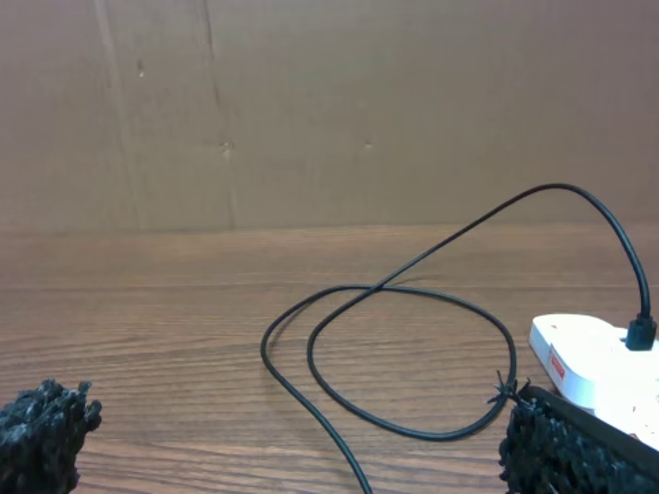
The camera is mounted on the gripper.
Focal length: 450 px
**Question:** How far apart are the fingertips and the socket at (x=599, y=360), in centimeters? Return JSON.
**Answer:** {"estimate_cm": 26.8}

